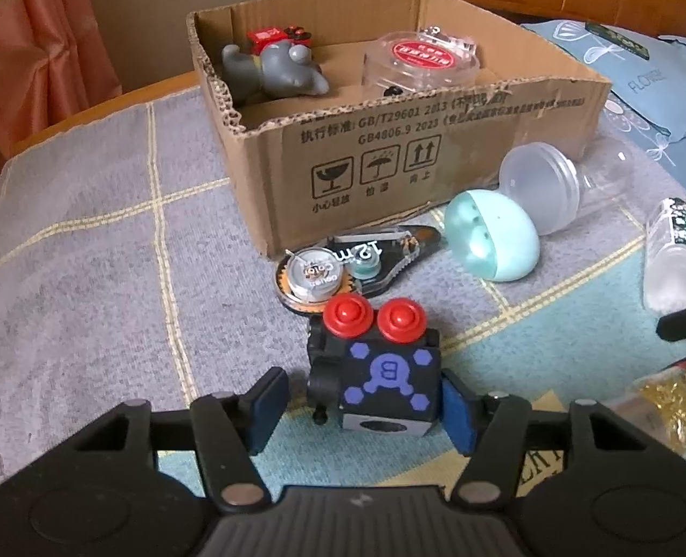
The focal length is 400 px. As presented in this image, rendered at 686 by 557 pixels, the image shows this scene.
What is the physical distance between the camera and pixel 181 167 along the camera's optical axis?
0.822ft

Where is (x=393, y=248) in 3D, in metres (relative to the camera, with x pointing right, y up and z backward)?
(0.025, 0.015, -0.198)

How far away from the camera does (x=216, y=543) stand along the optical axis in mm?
47

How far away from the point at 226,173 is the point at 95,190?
0.314 ft

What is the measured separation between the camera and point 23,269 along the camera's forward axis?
19.1cm

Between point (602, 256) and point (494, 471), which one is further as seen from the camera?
point (602, 256)

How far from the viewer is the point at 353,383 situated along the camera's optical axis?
5.27 inches

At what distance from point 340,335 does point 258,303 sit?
2.35 inches

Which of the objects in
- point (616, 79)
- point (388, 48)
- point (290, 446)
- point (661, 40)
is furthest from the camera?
point (661, 40)

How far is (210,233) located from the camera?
21.5 centimetres

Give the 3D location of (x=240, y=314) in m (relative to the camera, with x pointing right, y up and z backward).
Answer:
(-0.048, -0.017, -0.185)

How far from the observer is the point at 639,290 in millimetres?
198

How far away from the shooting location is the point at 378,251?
0.195 metres

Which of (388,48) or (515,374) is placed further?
(388,48)

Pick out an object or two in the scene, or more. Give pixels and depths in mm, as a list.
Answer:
- bed (96, 265): 197 mm
- toy cube (384, 382): 133 mm

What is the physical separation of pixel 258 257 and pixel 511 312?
13.2cm

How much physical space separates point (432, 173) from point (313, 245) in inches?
2.88

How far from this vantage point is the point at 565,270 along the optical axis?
20.5 centimetres
